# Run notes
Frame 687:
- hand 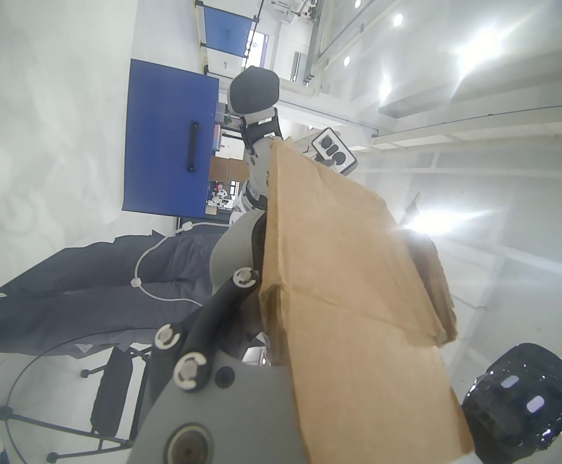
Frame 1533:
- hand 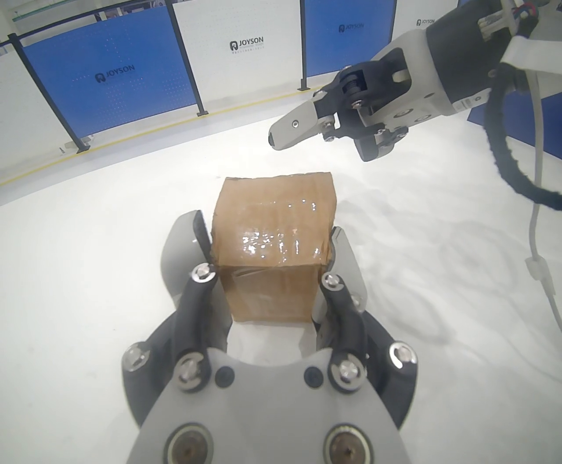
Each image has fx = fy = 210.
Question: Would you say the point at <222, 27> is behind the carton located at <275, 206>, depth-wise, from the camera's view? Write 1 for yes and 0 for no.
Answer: 1

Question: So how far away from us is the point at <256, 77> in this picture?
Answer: 2.60 meters

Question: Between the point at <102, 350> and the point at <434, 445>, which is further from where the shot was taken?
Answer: the point at <102, 350>

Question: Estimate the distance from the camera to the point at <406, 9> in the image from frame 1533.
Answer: 2.54 meters

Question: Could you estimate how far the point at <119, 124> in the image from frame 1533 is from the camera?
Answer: 2.35 meters

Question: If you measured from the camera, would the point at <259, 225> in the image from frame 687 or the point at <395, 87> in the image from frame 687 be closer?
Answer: the point at <259, 225> in the image from frame 687

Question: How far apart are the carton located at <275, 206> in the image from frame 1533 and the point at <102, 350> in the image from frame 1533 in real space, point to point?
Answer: 0.18 meters

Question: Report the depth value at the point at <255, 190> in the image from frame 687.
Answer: 0.30 meters

